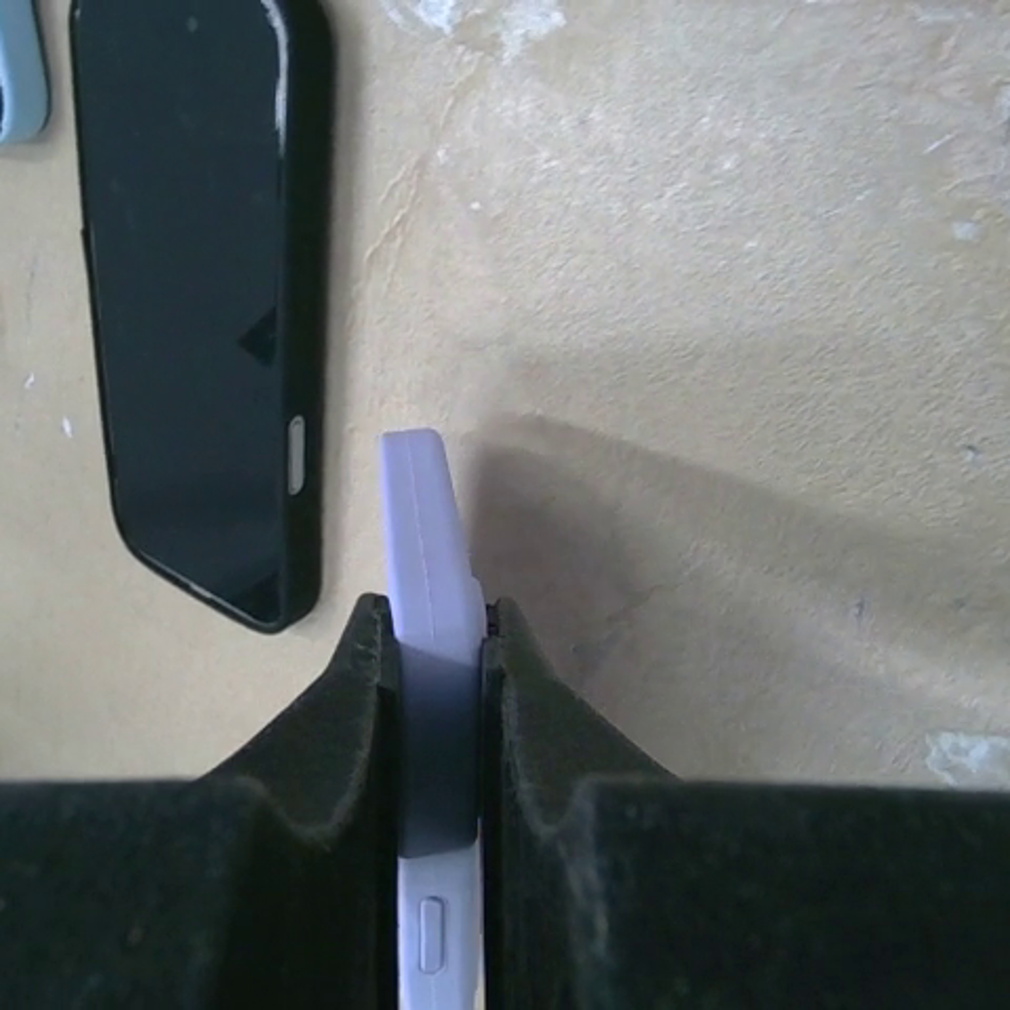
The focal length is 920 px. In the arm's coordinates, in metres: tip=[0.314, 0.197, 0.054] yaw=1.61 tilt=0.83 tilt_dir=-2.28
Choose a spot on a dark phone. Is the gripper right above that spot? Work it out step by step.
Dark phone: at (198, 72)
Going straight down, the gripper lands at: (582, 536)
Gap right in the picture ≈ -0.086 m
Gap up in the picture ≈ 0.087 m
Picture right, in the arm's axes = (cos(yaw), sin(yaw)) = (cos(1.61), sin(1.61)) = (-0.039, 0.999)
Picture up, in the arm's axes = (-sin(yaw), cos(yaw)) = (-0.999, -0.039)
Move = gap right × picture right + gap up × picture up = -0.086 × (-0.039, 0.999) + 0.087 × (-0.999, -0.039) = (-0.084, -0.089) m
Target = tip + move = (0.314, 0.197) + (-0.084, -0.089) = (0.230, 0.108) m
Distance to move = √((-0.084)² + (-0.089)²) = 0.122 m
Lined up (within 0.02 m)? 0.122 ≥ 0.02, so no
